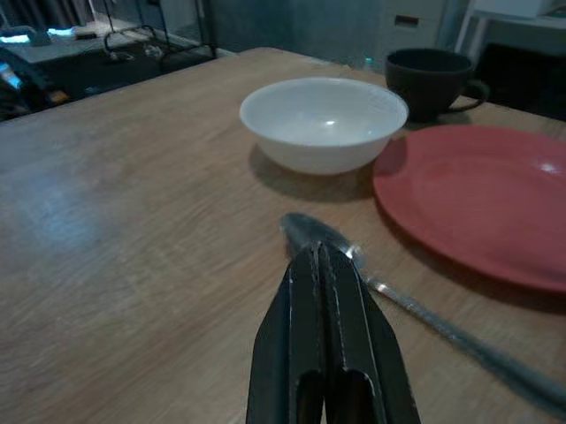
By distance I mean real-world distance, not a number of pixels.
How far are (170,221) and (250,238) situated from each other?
0.071m

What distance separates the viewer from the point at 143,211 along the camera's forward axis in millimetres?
303

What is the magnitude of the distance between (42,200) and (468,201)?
0.377 m

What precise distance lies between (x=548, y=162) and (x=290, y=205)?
238 mm

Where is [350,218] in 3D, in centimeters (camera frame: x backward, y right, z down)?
(-28.9, 5.1, 0.5)

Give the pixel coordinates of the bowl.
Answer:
(323, 121)

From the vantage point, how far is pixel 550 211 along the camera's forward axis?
28.3 cm

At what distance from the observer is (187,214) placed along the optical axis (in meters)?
0.297

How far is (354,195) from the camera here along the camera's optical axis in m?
0.309

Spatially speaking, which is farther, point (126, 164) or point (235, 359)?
point (126, 164)

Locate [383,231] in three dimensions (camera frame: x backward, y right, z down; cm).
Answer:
(-27.4, 7.4, 1.5)

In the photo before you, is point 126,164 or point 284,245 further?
point 126,164

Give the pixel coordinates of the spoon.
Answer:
(319, 237)

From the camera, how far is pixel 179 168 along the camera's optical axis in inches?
13.99

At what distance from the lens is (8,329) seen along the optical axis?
219 mm

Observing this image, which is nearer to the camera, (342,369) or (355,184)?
(342,369)

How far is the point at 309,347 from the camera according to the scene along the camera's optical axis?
69 millimetres

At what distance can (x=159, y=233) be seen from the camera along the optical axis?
0.280m

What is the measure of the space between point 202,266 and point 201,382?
8.3 centimetres
